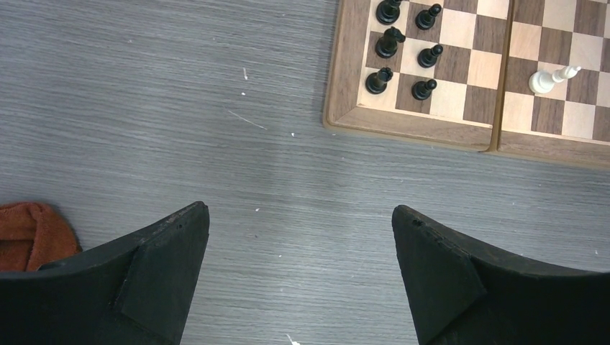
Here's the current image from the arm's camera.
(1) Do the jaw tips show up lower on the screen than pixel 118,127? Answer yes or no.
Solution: yes
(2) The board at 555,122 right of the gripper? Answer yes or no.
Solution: yes
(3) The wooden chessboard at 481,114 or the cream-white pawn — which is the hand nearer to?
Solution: wooden chessboard
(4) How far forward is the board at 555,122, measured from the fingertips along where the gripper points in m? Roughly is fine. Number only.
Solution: 0.13
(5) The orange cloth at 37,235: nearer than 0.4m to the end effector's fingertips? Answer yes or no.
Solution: yes
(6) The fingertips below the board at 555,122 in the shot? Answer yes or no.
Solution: yes
